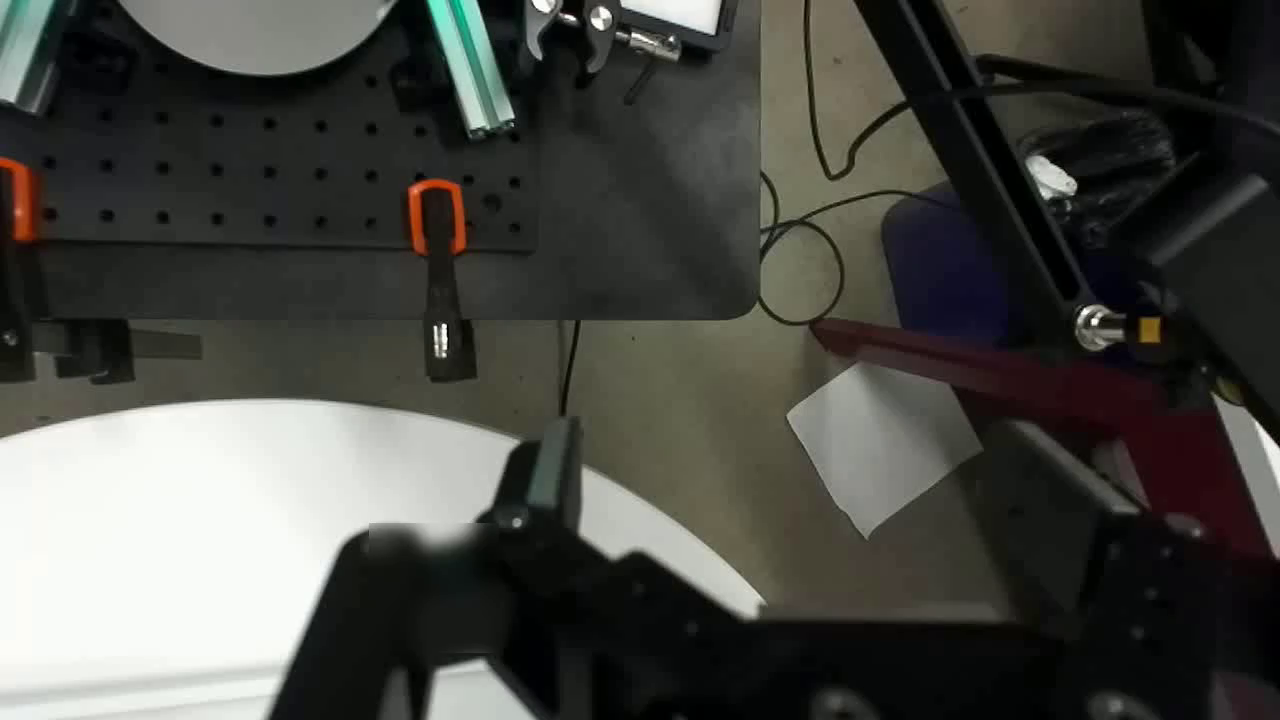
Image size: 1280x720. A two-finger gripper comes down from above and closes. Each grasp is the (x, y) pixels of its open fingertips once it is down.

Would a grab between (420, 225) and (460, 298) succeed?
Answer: No

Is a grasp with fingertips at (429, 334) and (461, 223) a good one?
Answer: No

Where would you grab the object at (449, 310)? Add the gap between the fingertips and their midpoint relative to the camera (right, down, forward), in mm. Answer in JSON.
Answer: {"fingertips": [[409, 281], [478, 278]], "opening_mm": 37, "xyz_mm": [-107, -44, 402]}

